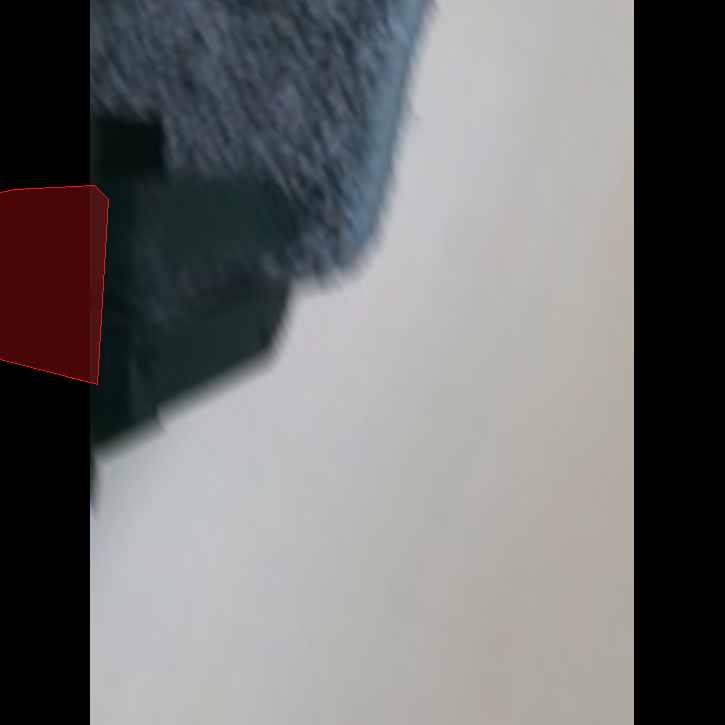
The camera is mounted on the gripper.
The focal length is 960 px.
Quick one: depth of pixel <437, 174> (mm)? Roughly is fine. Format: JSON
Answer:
{"estimate_mm": 261}
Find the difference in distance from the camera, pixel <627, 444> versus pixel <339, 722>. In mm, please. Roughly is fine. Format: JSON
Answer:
{"estimate_mm": 51}
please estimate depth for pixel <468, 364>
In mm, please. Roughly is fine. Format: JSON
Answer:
{"estimate_mm": 273}
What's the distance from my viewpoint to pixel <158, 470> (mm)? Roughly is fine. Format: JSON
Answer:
{"estimate_mm": 225}
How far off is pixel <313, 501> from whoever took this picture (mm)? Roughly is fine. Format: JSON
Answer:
{"estimate_mm": 249}
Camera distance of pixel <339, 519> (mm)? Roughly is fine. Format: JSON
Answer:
{"estimate_mm": 254}
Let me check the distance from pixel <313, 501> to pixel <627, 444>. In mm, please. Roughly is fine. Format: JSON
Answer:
{"estimate_mm": 112}
